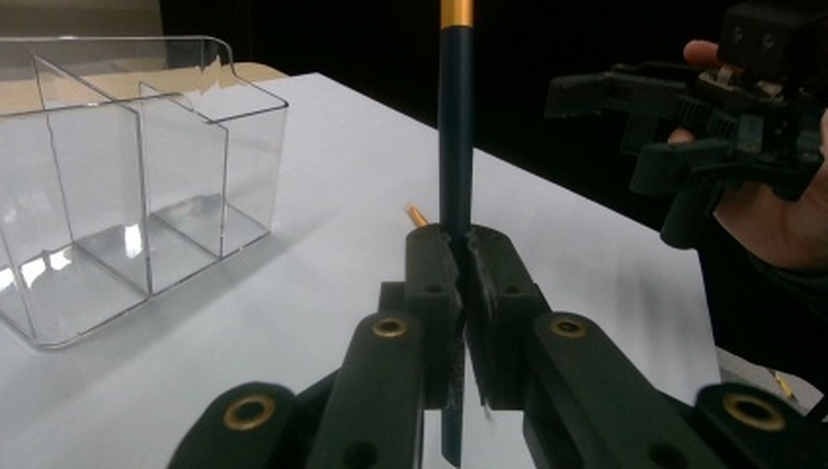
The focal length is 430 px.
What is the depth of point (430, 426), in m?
0.187
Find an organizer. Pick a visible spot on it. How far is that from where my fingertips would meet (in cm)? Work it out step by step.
Where the fingertips would meet: pixel (450, 262), depth: about 11.4 cm
Organizer: pixel (141, 133), depth: about 15.3 cm
Ahead = object depth - fingertip depth = 15.3 - 11.4 = 3.9 cm
Right of the fingertips: about -10.9 cm
Down from the fingertips: about -4.4 cm
Distance = sqrt(ahead^2 + right^2 + down^2) = sqrt(3.9^2 + (-10.9)^2 + (-4.4)^2) = 12.4 cm
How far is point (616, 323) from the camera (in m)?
0.297
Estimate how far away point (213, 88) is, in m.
0.233
